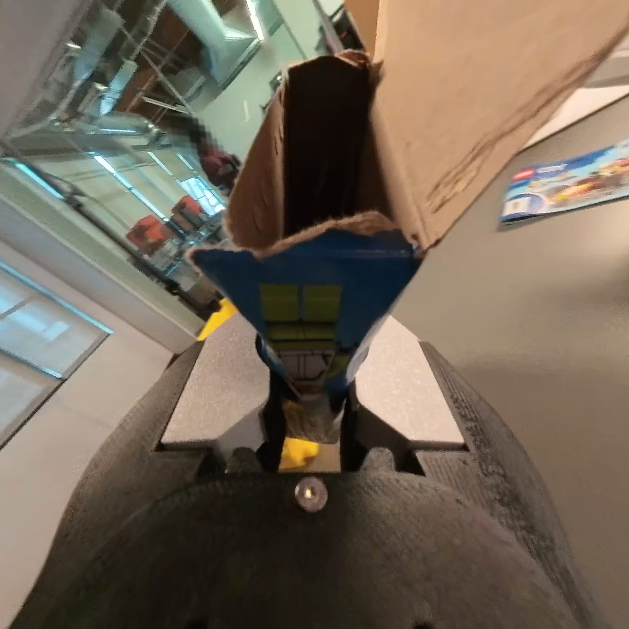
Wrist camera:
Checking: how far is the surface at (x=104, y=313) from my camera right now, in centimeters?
around 301.3 cm
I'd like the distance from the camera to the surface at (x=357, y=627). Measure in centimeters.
around 3.7 cm
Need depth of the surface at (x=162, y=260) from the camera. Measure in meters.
around 3.326 m
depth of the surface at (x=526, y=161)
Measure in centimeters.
around 38.0 cm
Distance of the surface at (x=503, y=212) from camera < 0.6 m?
yes
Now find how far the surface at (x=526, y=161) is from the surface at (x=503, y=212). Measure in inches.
around 5.2 in
